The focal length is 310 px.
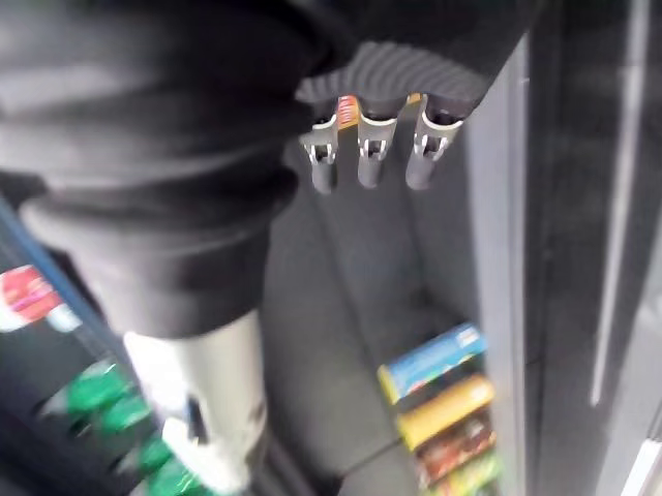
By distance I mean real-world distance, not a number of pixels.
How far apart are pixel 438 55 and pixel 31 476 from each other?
0.852 meters

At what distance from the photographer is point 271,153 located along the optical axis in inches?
2.42

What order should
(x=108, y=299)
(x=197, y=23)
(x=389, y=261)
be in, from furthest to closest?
(x=389, y=261) > (x=108, y=299) > (x=197, y=23)

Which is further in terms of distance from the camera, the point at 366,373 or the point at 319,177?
the point at 366,373

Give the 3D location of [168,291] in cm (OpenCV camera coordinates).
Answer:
(-3.2, 0.7, 6.6)

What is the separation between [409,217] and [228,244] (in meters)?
0.684

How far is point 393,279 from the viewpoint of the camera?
0.758m

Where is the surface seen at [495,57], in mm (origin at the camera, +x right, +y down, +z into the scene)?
(42, -49, 75)

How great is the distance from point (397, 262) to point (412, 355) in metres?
0.233

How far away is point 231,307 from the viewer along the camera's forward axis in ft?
0.245

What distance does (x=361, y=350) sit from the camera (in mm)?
807

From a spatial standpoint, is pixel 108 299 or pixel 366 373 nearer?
pixel 108 299

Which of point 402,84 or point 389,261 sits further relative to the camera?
point 389,261

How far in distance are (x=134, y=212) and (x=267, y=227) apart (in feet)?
0.087

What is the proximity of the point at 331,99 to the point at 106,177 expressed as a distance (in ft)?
0.211

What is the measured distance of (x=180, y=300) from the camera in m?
0.068

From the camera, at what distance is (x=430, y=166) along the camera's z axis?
6.08 inches

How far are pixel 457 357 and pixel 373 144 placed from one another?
0.528 meters

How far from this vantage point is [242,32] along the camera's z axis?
0.045 metres

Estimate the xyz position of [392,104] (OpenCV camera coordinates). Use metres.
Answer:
(0.027, -0.059, 0.120)

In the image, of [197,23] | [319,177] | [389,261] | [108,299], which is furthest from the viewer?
[389,261]

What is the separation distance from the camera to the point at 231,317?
0.076 metres

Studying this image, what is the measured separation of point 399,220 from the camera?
0.704m
